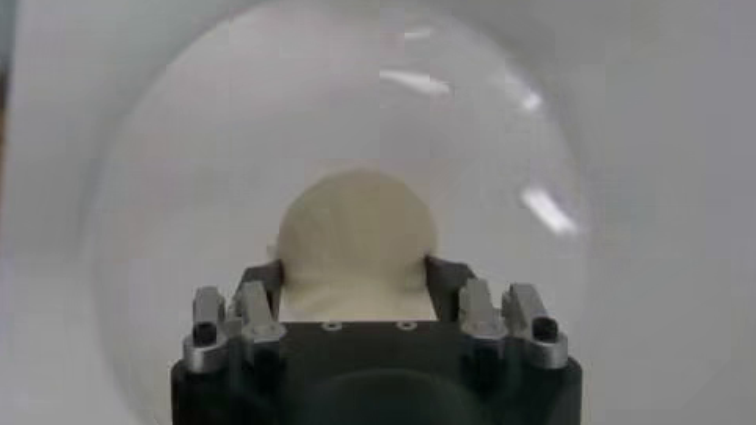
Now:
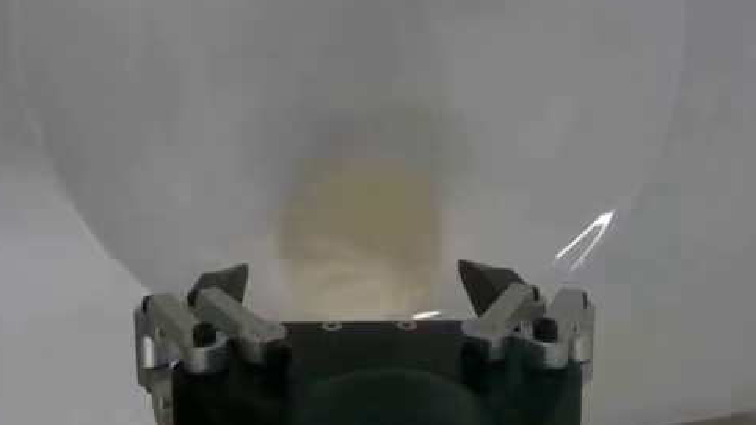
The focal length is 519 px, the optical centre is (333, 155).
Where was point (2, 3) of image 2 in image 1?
[75, 206]
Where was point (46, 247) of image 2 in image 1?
[73, 394]
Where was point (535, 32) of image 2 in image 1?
[471, 245]
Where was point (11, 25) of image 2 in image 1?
[78, 222]
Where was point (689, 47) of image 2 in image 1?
[595, 259]
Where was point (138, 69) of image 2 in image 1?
[167, 261]
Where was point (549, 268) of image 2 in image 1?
out of view
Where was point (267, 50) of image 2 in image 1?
[265, 251]
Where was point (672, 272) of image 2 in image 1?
out of view
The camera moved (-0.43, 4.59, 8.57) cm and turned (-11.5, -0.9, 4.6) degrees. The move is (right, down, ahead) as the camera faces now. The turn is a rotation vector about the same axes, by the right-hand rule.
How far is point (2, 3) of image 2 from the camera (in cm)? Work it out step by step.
Match in image 1: (75, 206)
Lens distortion: small
With the camera's turn undone = (75, 206) rotated by (11.5, 0.9, -4.6) degrees = (87, 122)
Shift in y = 122 - 3 = 119 px
Pixels from centre = 122 - 155 = -33 px
Depth = (focal length × move down - pixels from centre × move ahead) / shift = (519 × 4.59 - (-33) × 8.57) / 119 = (2382.21 - (-282.81)) / 119 = 2665.02 / 119 = 22.4 cm
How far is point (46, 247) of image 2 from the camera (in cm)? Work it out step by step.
Match in image 1: (73, 394)
Lens distortion: small
With the camera's turn undone = (73, 394) rotated by (11.5, 0.9, -4.6) degrees = (115, 294)
Shift in x = 115 - 46 = 69 px
Pixels from centre = 115 - 333 = -218 px
Depth = (focal length × move right - pixels from centre × move ahead) / shift = (519 × (-0.43) - (-218) × 8.57) / 69 = (-223.17 - (-1868.26)) / 69 = 1645.09 / 69 = 23.8 cm
